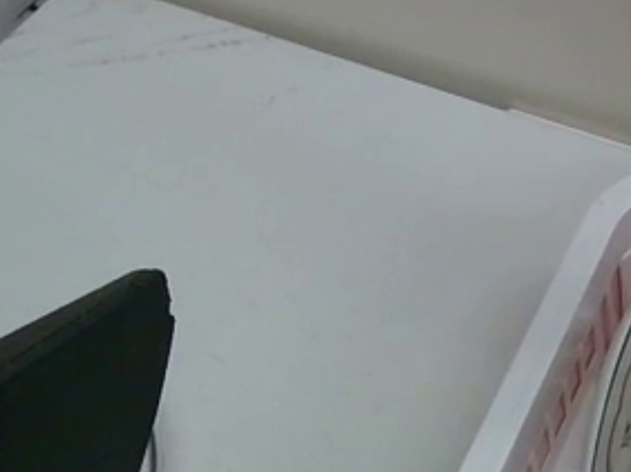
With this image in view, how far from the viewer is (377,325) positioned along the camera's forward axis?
0.60 m

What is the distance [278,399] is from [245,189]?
0.585ft

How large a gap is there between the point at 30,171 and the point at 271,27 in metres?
0.23

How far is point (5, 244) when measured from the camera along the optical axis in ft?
2.36

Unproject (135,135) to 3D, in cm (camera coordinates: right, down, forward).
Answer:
(-14.6, -8.4, 75.5)

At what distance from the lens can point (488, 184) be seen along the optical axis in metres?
0.64

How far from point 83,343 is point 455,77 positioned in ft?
1.99

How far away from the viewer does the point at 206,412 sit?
0.60m

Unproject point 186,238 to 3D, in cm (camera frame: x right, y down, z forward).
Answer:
(-9.3, 0.1, 68.0)

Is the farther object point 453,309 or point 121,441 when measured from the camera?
point 453,309

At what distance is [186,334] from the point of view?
2.078ft

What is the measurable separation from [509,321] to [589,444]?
20.8 cm

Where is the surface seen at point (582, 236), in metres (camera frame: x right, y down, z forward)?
(0.133, 0.000, 0.428)

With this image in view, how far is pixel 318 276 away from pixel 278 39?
0.839 feet

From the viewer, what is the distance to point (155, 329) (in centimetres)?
14.7

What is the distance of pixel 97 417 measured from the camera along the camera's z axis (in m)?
0.13

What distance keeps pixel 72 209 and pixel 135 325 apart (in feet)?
1.99

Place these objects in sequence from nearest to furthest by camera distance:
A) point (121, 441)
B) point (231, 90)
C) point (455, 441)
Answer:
point (121, 441) → point (455, 441) → point (231, 90)

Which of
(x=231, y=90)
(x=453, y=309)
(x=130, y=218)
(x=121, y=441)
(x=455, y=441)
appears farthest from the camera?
(x=231, y=90)

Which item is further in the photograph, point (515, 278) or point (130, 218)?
point (130, 218)

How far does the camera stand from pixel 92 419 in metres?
0.12

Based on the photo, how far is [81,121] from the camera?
779 millimetres

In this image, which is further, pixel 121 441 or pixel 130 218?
pixel 130 218
